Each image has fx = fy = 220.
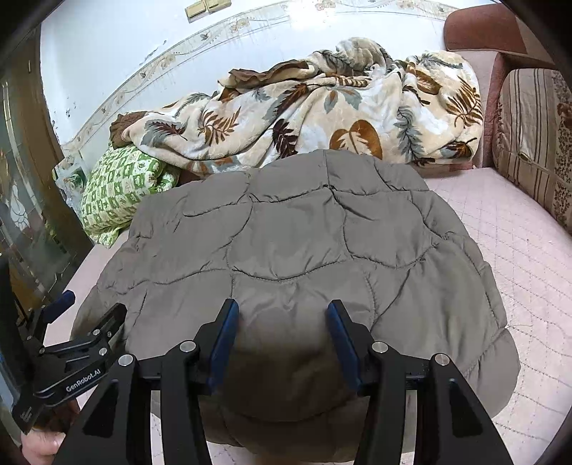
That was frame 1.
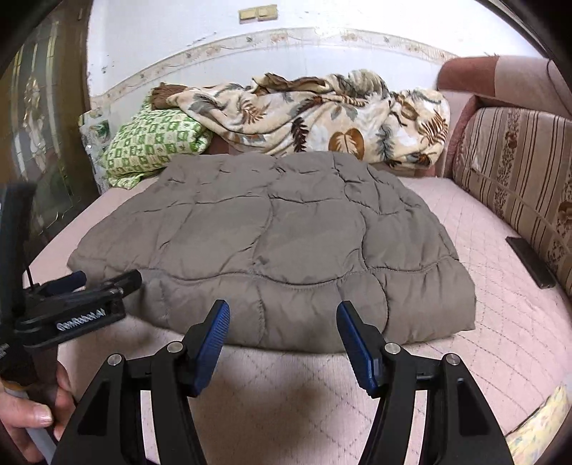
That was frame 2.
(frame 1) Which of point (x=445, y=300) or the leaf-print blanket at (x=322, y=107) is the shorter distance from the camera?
point (x=445, y=300)
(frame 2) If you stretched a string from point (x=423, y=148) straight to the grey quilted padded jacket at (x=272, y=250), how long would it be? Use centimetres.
63.4
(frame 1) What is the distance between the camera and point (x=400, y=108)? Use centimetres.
33.5
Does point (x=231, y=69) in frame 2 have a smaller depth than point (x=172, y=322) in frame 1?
Nope.
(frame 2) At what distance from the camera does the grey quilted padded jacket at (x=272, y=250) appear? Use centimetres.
18.6
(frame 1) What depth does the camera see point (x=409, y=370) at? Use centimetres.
6.3
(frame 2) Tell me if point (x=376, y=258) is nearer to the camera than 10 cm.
Nope.
